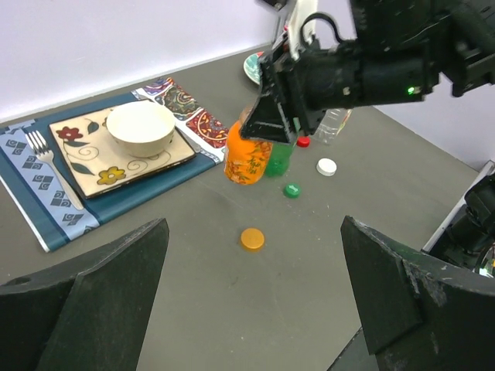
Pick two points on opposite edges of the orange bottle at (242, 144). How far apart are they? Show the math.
Real size ≈ 6.1 cm
Edge pixels: (226, 139), (270, 153)
Size in the image = √((270 − 226)² + (153 − 139)²) = 46 px
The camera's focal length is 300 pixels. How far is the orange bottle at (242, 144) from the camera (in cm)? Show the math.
Distance from the camera = focal length × real size ÷ size in the image = 300 × 6.1 ÷ 46 = 39.8 cm
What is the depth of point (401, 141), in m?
0.745
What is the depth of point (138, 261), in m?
0.115
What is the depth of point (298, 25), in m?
0.279
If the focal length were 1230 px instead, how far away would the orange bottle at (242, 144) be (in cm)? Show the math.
Distance from the camera = focal length × real size ÷ size in the image = 1230 × 6.1 ÷ 46 = 163.1 cm
